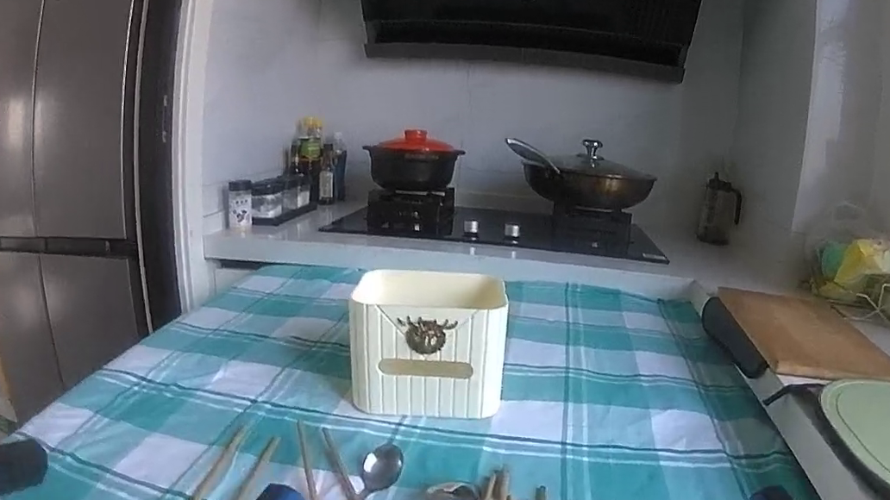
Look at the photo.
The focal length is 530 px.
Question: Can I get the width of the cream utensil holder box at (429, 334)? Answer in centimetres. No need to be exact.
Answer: It measures about 16 centimetres.

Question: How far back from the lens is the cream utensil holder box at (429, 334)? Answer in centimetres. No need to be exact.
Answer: The cream utensil holder box at (429, 334) sits about 51 centimetres away.

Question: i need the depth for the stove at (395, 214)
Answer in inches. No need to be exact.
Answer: I'd estimate 47 inches.

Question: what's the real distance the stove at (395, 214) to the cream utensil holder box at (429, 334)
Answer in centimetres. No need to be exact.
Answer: Just about 76 centimetres.

